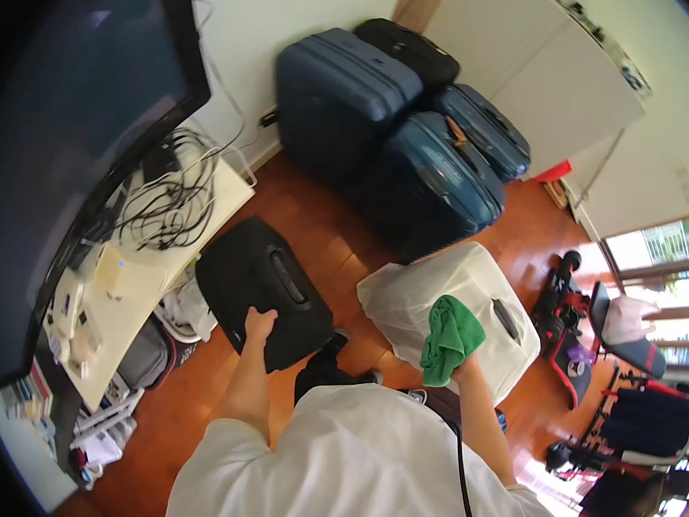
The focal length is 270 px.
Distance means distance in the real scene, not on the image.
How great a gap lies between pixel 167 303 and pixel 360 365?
3.212 ft

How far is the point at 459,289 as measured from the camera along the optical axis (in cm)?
67.6

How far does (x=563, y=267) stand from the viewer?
1.443 metres

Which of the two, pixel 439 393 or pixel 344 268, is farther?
pixel 344 268

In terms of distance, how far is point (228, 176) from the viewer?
575 mm

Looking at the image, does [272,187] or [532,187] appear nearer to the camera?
[272,187]

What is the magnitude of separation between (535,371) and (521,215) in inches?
44.56

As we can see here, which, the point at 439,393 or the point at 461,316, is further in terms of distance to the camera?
the point at 439,393

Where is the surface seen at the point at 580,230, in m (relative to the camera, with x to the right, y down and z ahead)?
(2.268, -0.295, 1.789)

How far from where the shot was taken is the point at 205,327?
33.88 inches

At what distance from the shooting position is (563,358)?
4.461ft

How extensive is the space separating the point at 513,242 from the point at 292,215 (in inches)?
58.35

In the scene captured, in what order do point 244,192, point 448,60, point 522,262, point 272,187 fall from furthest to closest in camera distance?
1. point 522,262
2. point 272,187
3. point 448,60
4. point 244,192

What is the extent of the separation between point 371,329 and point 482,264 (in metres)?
0.838

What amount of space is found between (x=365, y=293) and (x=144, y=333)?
103.3 centimetres

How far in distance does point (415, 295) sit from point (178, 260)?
626mm

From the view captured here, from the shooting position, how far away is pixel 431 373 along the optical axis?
49.1 centimetres

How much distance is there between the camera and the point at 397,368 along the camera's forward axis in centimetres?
132.6

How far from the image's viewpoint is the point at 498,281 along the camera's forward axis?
2.298 ft

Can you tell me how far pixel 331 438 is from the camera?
242mm

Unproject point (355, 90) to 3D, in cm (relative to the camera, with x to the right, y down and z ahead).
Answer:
(2.2, -53.9, 72.5)

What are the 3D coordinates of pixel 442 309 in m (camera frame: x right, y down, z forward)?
(0.214, 0.111, 0.544)

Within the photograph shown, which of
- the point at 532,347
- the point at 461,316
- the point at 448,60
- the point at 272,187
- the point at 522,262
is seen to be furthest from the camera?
the point at 522,262
